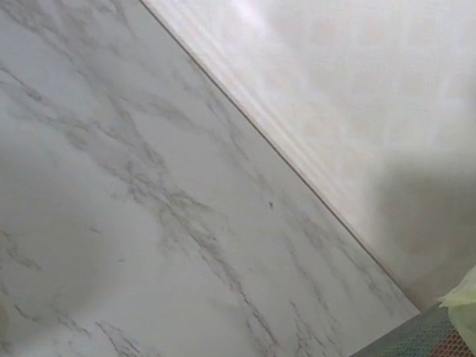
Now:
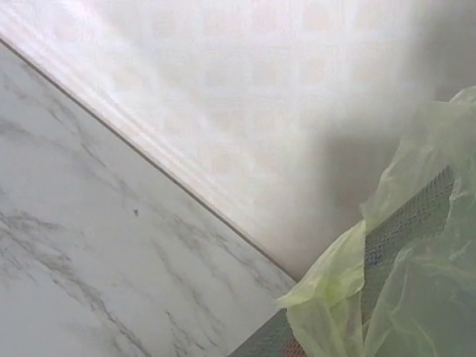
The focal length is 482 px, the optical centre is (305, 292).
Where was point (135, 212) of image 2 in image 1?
[270, 205]
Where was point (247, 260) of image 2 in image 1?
[362, 266]
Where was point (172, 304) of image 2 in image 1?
[297, 297]
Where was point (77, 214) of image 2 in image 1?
[224, 199]
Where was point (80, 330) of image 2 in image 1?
[221, 306]
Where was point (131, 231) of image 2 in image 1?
[267, 222]
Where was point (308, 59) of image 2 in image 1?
[459, 74]
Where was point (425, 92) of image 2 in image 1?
out of view
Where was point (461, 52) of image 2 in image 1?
out of view
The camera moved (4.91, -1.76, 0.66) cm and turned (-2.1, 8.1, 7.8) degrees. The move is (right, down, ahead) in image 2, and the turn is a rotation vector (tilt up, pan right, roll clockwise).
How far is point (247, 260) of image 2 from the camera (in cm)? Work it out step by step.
Same point in image 1: (362, 266)
Lens distortion: small
Without the rotation = (362, 266) rotated by (2.1, -8.1, -7.8) degrees = (289, 246)
Parallax in x = 289 − 247 = 42 px
Pixels from centre = 289 − 305 = -16 px
Depth = (focal length × move right − pixels from centre × move ahead) ÷ parallax = (482 × 4.91 − (-16) × 0.66) ÷ 42 = (2366.62 − (-10.56)) ÷ 42 = 2377.18 ÷ 42 = 56.6 cm
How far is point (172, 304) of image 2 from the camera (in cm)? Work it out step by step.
Same point in image 1: (297, 297)
Lens distortion: small
Without the rotation = (297, 297) rotated by (2.1, -8.1, -7.8) degrees = (228, 285)
Parallax in x = 228 − 172 = 56 px
Pixels from centre = 228 − 305 = -77 px
Depth = (focal length × move right − pixels from centre × move ahead) ÷ parallax = (482 × 4.91 − (-77) × 0.66) ÷ 56 = (2366.62 − (-50.82)) ÷ 56 = 2417.44 ÷ 56 = 43.2 cm
